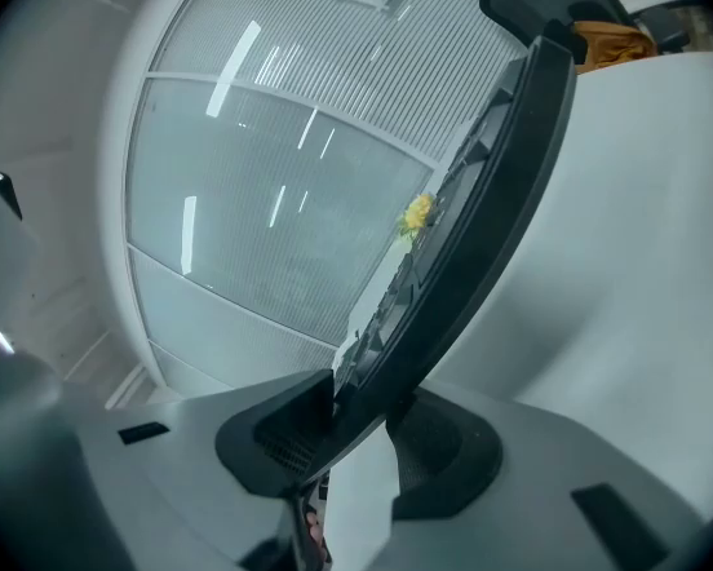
Work out how much farther the surface at <239, 352> lies from the camera than the surface at <246, 155> does. A rough figure will do.

564 mm.

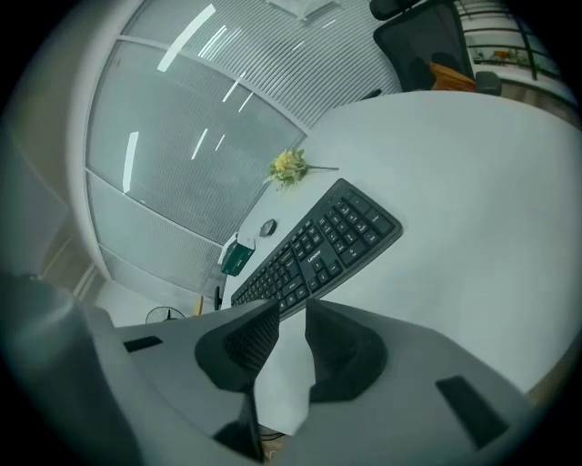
Work out how much farther the surface at <187, 278> lies from the camera than the surface at <195, 208> does. A rough figure will do.

437 mm.

